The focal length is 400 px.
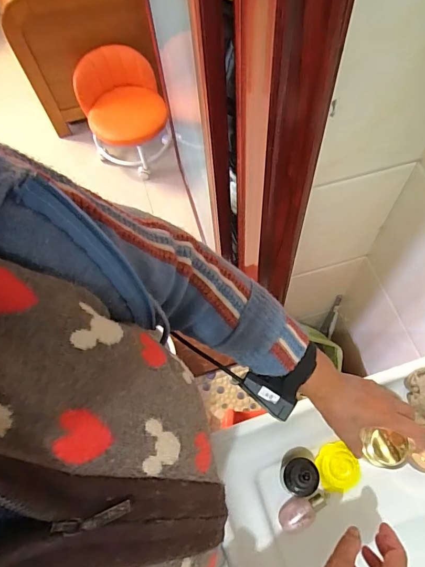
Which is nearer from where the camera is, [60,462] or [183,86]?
[60,462]

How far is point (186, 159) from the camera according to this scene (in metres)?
1.748

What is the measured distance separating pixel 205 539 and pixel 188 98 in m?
1.525

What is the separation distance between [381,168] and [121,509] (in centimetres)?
62.0

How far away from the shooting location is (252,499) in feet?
1.698

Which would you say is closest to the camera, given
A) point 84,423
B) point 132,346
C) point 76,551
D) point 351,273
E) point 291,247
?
point 76,551

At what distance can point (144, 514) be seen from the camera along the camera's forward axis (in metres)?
0.195

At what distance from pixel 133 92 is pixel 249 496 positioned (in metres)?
1.554

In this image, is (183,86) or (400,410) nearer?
(400,410)

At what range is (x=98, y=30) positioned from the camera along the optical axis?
1547mm

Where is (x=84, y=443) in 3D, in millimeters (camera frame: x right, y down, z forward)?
(-59, 75, 187)

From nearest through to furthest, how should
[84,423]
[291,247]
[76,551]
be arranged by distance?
[76,551] → [84,423] → [291,247]

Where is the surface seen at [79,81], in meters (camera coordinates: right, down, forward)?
(-0.497, -0.760, 1.607)

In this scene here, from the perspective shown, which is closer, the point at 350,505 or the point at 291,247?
the point at 350,505

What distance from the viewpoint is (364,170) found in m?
0.625

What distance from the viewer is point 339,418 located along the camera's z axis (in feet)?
1.506

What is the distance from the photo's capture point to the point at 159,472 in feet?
0.709

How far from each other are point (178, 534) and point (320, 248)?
2.292 ft

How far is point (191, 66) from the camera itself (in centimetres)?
141.1

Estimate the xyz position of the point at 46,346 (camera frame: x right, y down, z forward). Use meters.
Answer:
(-0.076, 0.029, 0.190)

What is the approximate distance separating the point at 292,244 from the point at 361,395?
363mm

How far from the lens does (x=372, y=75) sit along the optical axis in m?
0.484

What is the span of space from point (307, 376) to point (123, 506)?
0.308m
